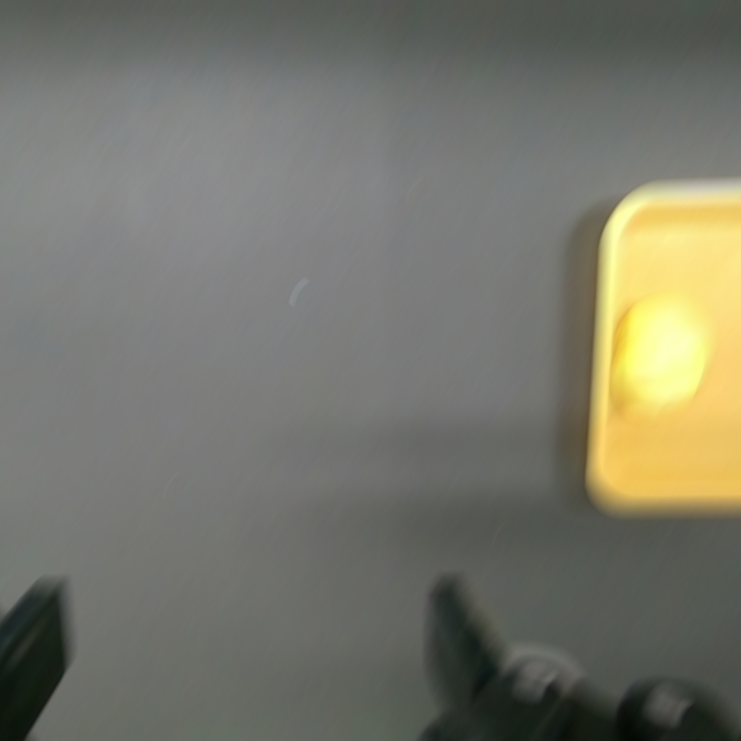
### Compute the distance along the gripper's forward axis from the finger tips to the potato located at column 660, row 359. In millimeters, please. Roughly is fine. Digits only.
323

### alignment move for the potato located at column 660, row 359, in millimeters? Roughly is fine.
300 to the right and 58 up

